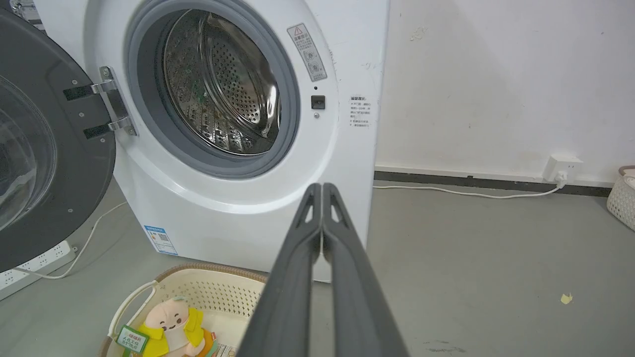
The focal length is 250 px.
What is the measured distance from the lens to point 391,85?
0.819 m

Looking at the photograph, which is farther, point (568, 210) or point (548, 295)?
point (568, 210)

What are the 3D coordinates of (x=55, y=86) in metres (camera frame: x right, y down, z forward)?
(-0.434, -0.150, 0.386)

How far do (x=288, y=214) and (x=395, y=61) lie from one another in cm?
61.5

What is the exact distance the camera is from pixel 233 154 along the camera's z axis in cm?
58.5

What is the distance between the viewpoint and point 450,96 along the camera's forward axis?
2.622ft

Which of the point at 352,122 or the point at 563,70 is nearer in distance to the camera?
the point at 352,122

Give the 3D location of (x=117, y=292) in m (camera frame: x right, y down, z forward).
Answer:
(-0.541, 0.319, 0.647)

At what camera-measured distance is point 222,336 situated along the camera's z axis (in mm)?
530

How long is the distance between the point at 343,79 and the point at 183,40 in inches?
15.64

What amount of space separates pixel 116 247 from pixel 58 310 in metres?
0.221

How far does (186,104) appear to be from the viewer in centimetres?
58.1

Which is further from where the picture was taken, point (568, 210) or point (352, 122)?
point (568, 210)

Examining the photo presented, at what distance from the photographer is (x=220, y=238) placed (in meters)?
0.608

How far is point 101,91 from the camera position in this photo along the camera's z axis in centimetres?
44.1

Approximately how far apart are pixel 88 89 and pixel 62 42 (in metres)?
0.102

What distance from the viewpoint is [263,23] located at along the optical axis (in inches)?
13.77
